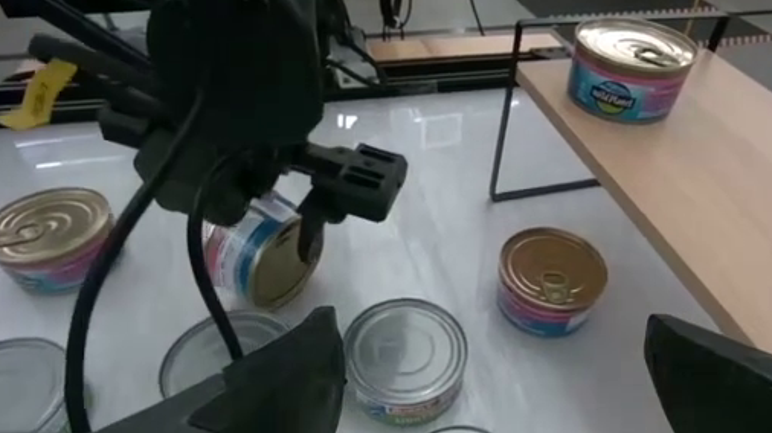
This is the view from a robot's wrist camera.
### If you extend the line from the silver-topped can at pixel (405,336) through the salmon can at pixel (635,55) beyond the salmon can at pixel (635,55), does it keep heading right or left horizontally?
right

### Should someone push the salmon can at pixel (635,55) rightward, as the camera sees it, to bring it within the gripper's reach?
no

### Were this image turned on its side counterclockwise, would the gold-topped can at pixel (45,234) be shown above or below the silver-topped can at pixel (405,336)?
below

